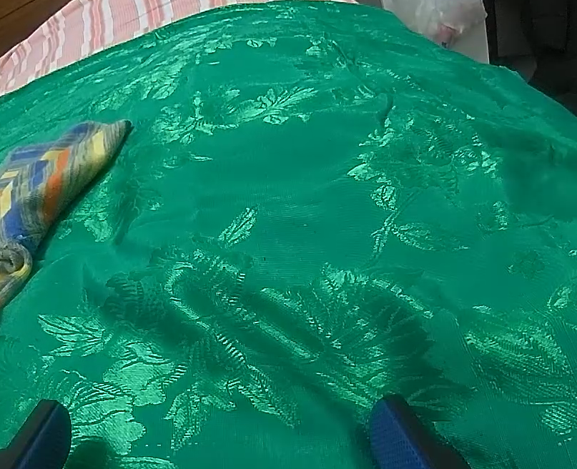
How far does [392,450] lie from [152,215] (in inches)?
6.15

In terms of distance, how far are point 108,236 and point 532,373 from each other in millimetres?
194

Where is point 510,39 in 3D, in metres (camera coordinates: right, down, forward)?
(0.856, -0.741, 1.380)

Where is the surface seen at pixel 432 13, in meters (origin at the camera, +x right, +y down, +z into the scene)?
(0.501, -0.733, 1.268)

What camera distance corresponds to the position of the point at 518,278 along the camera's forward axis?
0.123 meters

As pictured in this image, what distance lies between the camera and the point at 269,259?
155 mm

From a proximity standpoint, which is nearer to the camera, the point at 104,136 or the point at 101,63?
the point at 104,136

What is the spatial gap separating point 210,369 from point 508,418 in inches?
3.46

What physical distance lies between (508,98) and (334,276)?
233mm

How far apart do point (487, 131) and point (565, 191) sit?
0.159 feet

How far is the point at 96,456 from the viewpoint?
106 millimetres

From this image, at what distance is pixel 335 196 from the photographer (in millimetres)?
175

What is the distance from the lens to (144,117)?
0.325 metres

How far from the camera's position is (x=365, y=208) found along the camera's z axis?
16.5cm

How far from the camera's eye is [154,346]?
13.8 cm

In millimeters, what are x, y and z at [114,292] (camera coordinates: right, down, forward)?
(-69, 22, 162)

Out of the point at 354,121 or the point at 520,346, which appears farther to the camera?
the point at 354,121

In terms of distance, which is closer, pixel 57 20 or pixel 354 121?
pixel 354 121

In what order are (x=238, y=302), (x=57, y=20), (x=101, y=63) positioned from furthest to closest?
1. (x=57, y=20)
2. (x=101, y=63)
3. (x=238, y=302)

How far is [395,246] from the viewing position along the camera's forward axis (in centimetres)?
14.6

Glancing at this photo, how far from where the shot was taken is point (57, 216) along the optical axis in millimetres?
241

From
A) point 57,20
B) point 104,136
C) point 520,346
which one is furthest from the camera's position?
point 57,20

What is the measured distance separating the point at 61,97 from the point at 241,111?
18.47 inches
